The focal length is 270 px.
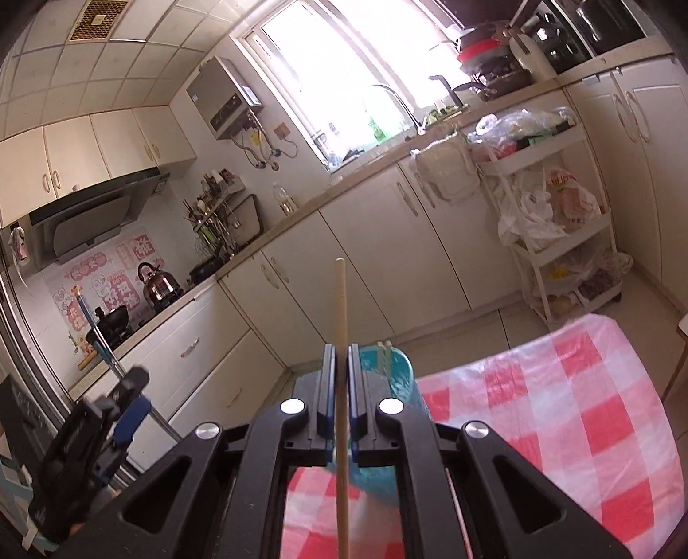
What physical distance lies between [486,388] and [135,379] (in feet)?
1.294

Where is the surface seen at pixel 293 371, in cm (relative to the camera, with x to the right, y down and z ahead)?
(-31.4, 56.7, 160.5)

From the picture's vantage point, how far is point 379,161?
92.8 cm

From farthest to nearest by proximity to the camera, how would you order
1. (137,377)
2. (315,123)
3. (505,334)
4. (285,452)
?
(315,123) → (505,334) → (137,377) → (285,452)

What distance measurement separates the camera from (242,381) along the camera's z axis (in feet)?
4.277

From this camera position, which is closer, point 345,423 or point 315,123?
point 345,423

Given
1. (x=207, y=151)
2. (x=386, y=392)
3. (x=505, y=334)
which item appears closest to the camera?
(x=386, y=392)

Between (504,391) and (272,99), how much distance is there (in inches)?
72.42

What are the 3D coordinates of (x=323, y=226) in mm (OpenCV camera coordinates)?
(-83, -219, 1115)

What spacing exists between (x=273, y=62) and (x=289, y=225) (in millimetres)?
1302

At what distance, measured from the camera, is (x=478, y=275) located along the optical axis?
0.992 metres

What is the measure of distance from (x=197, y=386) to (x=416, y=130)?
1.672 metres

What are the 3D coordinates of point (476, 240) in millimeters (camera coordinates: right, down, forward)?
(497, -147, 935)

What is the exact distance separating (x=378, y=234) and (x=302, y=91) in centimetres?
117.7

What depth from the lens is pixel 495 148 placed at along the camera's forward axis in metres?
0.577

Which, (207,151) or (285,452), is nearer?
(285,452)

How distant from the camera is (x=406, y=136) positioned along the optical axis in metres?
1.243

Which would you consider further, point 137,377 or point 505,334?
point 505,334

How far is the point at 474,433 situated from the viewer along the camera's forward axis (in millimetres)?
62

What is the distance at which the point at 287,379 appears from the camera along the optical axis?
5.163 ft

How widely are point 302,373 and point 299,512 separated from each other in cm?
131.8

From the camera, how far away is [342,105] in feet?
4.636

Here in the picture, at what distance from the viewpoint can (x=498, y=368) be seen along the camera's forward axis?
1.068 ft
